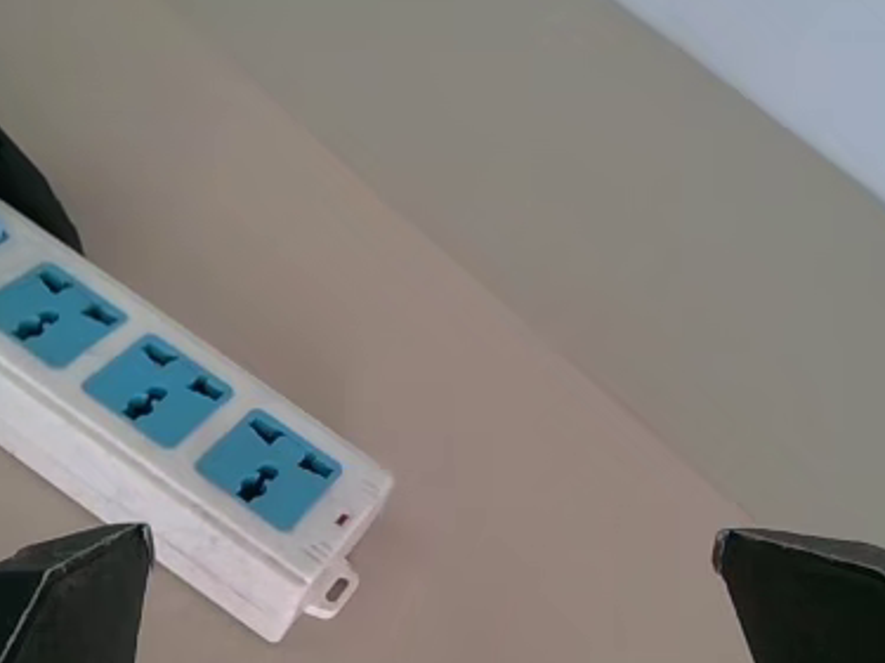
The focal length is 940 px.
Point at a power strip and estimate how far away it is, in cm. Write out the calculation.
Pixel: (60, 364)
Endpoints: (48, 478), (166, 316)
Apparent size = √((166 - 48)² + (478 - 316)²) = 200 px
Real size ≈ 6.3 cm
Depth = focal length · real size / apparent size = 940 · 6.3 / 200 = 29.6 cm
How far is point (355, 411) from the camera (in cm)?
35.6
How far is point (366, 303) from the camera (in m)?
0.398
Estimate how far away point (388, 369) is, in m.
0.378
